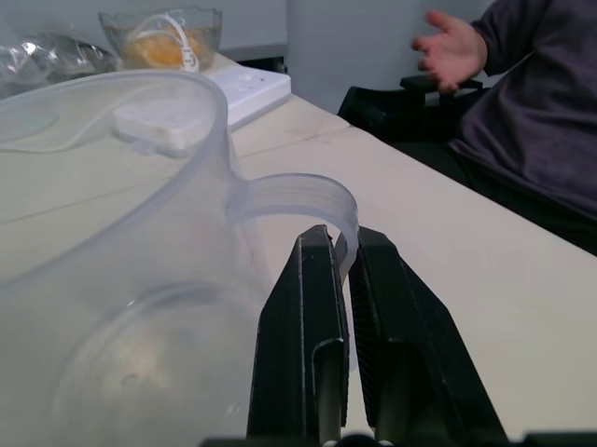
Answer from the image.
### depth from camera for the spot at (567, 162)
Estimated at 0.578 m.

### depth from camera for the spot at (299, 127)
Estimated at 0.379 m.

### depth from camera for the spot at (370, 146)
Estimated at 0.349 m.

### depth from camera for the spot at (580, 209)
Estimated at 0.553 m.

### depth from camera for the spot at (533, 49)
Estimated at 0.662 m.

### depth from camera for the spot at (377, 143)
Estimated at 0.356 m.

